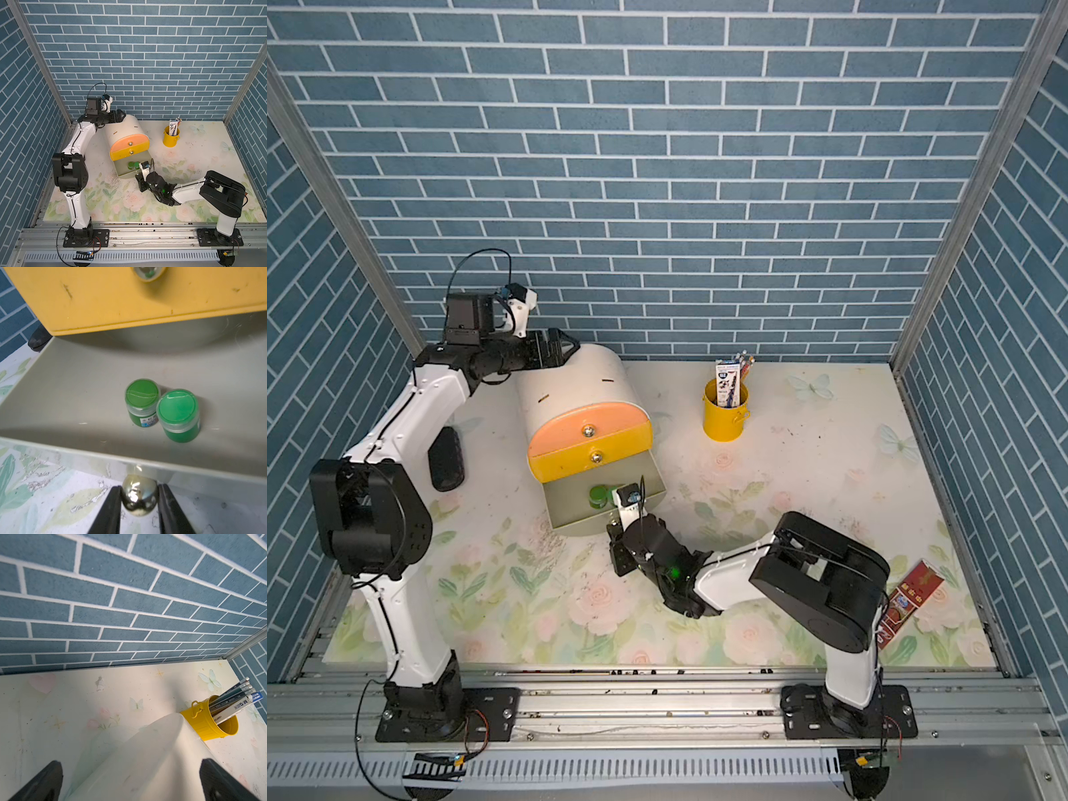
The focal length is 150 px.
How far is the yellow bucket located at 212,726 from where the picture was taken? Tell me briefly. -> About 34.5cm from the camera.
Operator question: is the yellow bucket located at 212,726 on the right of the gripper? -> yep
